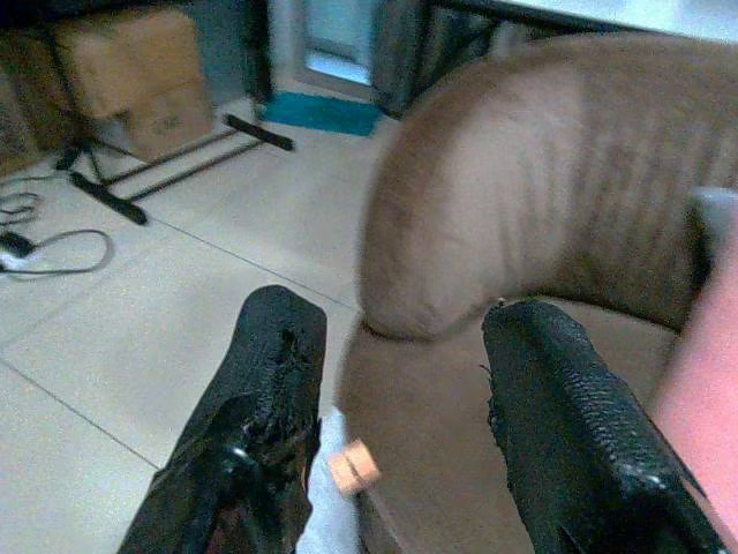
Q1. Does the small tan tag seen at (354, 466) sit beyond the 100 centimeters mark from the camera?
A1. Nope.

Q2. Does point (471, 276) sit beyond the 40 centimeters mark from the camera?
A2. Yep.

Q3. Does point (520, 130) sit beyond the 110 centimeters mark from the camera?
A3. Nope.

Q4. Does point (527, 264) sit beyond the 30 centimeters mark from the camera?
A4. Yep.

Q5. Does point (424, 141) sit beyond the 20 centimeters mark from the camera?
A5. Yep.

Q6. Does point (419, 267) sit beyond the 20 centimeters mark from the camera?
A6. Yep.

